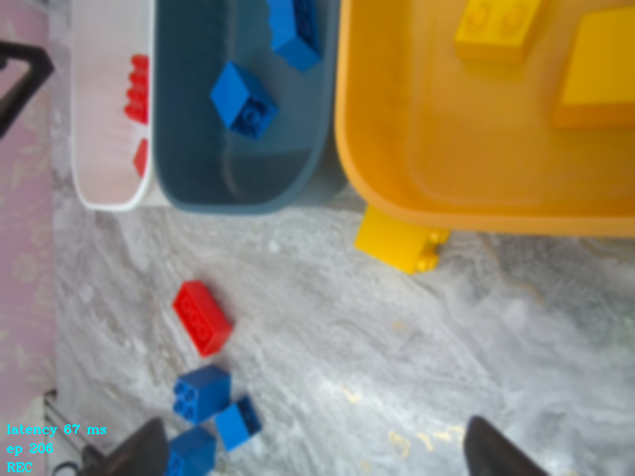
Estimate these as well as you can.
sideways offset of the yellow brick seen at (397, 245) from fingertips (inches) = 1.9 right
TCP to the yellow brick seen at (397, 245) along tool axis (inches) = 3.6
